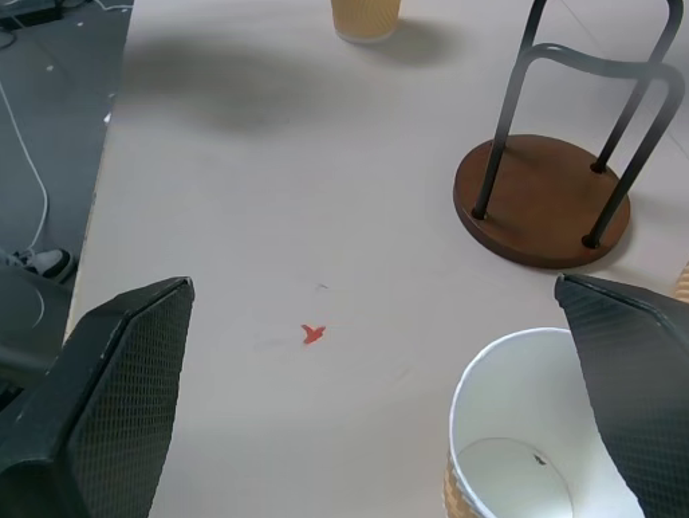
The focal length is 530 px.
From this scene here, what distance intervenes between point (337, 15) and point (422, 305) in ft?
0.887

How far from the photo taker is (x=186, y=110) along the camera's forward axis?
1.254ft

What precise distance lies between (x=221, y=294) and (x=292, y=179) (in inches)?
3.73

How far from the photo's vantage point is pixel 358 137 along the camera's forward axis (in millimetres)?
366

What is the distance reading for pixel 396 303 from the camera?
11.31 inches

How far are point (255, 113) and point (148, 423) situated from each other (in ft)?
1.090

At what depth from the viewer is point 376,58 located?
1.390ft

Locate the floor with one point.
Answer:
(51, 90)

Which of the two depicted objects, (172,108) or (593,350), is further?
(172,108)

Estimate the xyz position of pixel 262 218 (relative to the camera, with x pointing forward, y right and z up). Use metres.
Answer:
(0.322, -0.050, 0.025)

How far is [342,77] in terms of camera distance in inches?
16.09

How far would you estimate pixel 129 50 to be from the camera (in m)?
0.428

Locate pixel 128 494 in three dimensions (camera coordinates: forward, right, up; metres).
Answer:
(0.070, -0.029, -0.031)

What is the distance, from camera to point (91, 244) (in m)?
0.310

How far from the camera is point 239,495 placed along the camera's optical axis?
0.228 m

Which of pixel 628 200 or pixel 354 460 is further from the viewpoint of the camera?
pixel 628 200

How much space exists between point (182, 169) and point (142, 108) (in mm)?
78

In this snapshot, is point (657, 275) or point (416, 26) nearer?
point (657, 275)
